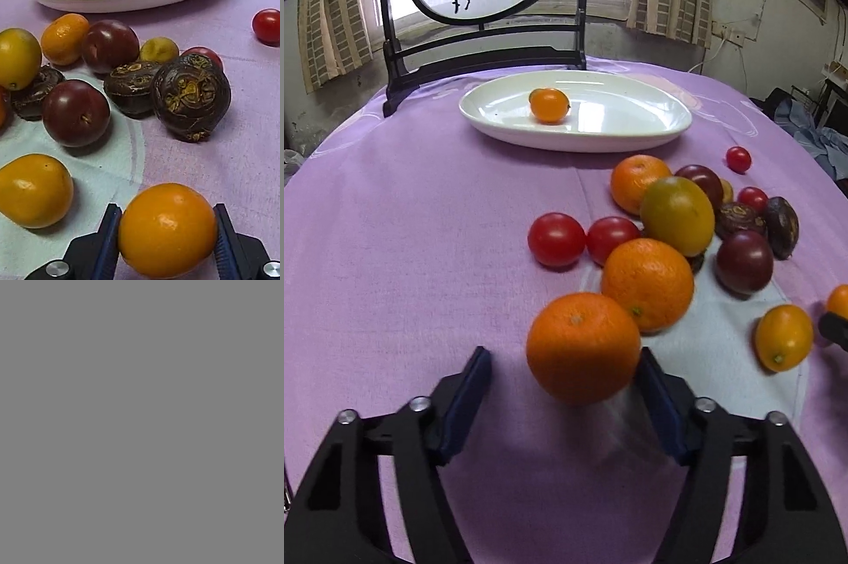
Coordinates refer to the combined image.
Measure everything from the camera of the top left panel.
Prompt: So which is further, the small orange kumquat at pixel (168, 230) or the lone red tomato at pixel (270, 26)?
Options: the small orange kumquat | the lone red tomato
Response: the lone red tomato

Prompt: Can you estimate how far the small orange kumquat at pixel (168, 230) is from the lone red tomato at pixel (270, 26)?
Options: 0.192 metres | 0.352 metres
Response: 0.192 metres

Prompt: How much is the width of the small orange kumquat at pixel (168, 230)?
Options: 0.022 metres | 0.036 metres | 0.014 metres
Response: 0.036 metres

